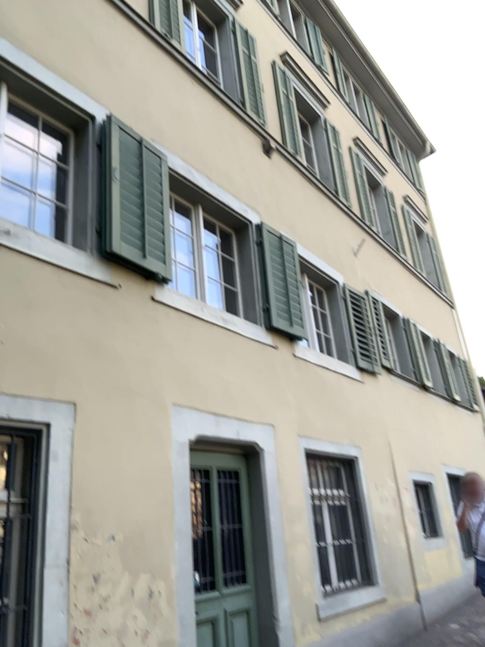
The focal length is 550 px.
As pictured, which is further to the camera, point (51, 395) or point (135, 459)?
point (135, 459)

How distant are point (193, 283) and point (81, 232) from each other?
1141 millimetres

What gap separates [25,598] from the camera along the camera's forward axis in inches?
116

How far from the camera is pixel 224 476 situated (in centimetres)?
468

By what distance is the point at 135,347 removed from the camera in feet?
13.0

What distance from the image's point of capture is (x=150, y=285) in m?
4.26

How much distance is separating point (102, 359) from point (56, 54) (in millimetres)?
2478

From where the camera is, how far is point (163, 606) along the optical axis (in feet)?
11.5

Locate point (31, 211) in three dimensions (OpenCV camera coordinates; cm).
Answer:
(-147, -78, 382)

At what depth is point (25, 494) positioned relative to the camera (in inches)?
124

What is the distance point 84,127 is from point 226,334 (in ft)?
6.92

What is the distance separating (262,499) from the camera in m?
4.81

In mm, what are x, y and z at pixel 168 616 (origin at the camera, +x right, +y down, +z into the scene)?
(-475, 1877, 3513)

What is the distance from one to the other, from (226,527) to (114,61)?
159 inches

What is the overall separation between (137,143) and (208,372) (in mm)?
1991

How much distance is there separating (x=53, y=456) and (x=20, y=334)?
739 mm

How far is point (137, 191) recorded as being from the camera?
14.4 feet

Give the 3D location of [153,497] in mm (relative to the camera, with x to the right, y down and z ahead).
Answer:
(-603, 1170, 3696)

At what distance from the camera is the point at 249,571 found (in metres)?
4.60
